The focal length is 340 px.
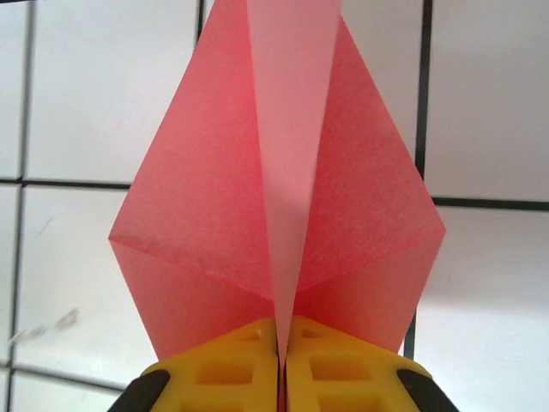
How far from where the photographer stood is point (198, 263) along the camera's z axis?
0.274ft

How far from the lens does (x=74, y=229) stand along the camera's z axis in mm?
173

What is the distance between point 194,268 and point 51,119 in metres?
0.149

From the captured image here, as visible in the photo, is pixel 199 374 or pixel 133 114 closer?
pixel 199 374

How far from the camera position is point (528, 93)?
0.416 ft

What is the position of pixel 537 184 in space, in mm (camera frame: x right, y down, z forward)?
(99, -10, 126)

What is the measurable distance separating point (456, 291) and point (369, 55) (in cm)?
10.2

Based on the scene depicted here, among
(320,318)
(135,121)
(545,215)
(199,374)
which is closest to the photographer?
(199,374)

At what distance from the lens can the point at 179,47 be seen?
161 millimetres

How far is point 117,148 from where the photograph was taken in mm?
168

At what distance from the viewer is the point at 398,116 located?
0.452ft

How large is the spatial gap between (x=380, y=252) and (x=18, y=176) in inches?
7.67

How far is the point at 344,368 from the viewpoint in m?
0.070

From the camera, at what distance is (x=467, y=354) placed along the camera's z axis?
131 mm

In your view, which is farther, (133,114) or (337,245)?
(133,114)

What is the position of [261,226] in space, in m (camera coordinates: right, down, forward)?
(-0.003, 0.004, 0.082)

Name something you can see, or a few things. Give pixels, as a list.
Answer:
- paper plane (283, 188)

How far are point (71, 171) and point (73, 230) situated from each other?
31 mm
